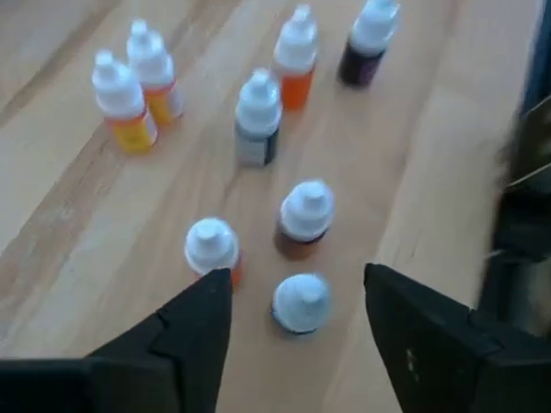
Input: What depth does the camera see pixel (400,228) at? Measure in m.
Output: 0.170 metres.
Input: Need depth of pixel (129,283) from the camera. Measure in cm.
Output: 15.1 centimetres.
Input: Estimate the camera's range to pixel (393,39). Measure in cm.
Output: 21.4 centimetres.
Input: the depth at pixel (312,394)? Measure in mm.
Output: 141 millimetres.
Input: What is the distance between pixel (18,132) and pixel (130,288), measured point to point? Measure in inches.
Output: 3.8 inches.
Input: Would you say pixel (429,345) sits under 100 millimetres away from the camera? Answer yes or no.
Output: Yes.
